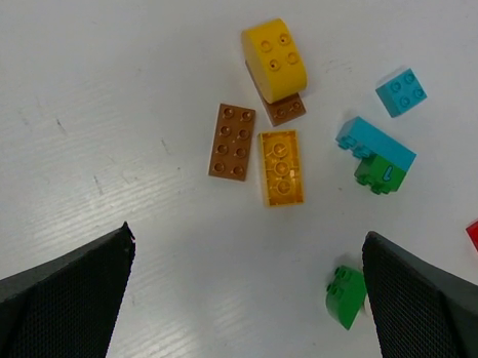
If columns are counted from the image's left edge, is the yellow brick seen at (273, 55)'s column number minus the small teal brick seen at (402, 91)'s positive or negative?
negative
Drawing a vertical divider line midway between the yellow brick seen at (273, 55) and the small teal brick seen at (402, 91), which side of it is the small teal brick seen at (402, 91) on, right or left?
right
